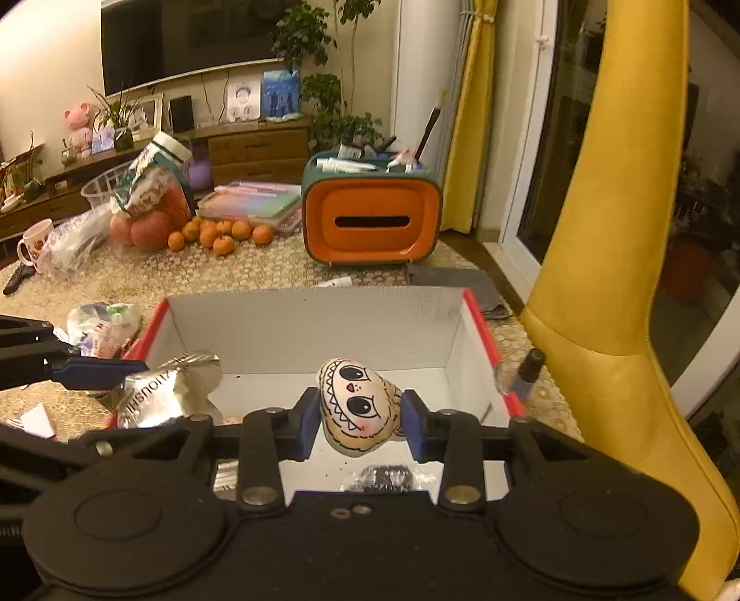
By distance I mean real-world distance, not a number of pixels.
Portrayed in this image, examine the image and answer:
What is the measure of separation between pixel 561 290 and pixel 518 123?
1194 millimetres

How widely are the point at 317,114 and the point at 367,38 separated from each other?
1.647ft

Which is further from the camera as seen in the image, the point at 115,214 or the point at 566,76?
the point at 566,76

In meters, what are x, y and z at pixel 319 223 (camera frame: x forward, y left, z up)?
(0.444, 0.059, 0.123)

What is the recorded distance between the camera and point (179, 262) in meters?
0.519

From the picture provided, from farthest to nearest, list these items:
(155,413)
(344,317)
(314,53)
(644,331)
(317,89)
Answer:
(317,89) → (314,53) → (644,331) → (344,317) → (155,413)

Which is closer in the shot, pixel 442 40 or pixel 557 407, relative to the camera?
pixel 557 407

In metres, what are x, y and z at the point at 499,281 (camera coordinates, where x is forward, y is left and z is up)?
(1.345, -0.560, 0.142)

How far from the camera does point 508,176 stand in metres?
1.365

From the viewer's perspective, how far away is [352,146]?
463 mm

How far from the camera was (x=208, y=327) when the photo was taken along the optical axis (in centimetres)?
30.2

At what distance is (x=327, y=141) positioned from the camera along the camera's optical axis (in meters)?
1.493

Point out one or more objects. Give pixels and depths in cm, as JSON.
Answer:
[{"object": "plastic case", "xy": [251, 201], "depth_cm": 58.2}, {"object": "small cartoon-face toy", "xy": [359, 402], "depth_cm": 13.3}, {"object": "box", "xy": [323, 323], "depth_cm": 31.3}, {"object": "small bottle", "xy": [527, 375], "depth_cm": 30.9}, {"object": "yellow chair", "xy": [610, 277], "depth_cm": 32.9}]

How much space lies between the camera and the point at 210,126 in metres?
1.570

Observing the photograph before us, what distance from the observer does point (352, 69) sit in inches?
55.76

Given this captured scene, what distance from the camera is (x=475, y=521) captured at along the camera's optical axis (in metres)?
0.049

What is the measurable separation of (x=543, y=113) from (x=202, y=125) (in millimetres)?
1756

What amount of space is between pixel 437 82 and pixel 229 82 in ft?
3.733
